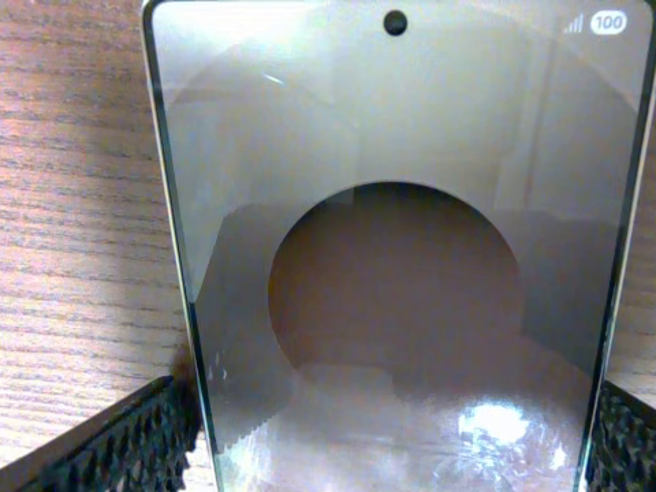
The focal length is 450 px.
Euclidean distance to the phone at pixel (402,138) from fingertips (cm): 5.7
